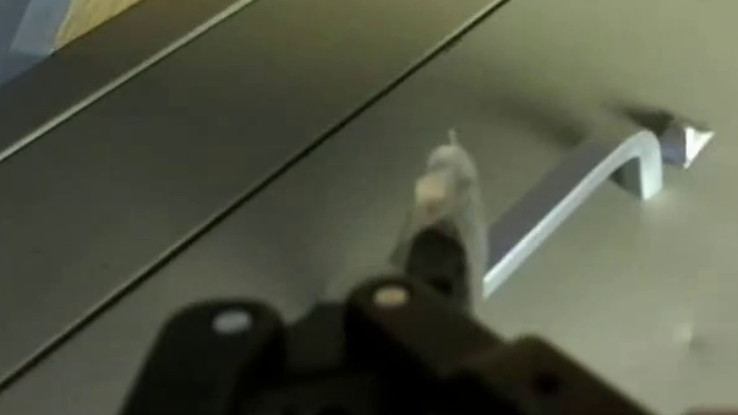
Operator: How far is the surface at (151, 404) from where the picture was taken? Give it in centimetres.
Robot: about 10.1 centimetres
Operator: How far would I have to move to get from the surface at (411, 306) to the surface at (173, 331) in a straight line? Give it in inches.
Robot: about 1.1 inches
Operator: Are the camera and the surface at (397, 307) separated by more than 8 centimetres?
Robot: yes
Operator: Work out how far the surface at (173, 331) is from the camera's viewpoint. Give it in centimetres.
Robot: about 11.4 centimetres
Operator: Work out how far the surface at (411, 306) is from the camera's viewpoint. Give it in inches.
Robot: about 4.5 inches
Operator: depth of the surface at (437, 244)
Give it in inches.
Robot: about 5.2 inches
